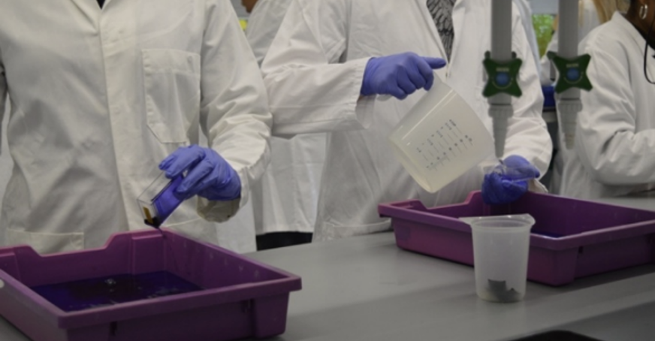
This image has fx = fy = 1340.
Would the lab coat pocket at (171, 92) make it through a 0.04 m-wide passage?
Nope.
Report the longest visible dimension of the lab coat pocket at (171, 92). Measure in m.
0.17 m or so.
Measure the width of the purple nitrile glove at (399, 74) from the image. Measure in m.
About 0.08 m, judging by the image.
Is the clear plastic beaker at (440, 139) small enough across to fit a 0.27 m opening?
Yep.
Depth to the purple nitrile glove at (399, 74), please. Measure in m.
2.38 m, roughly.
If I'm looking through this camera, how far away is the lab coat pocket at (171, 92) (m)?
About 2.42 m.
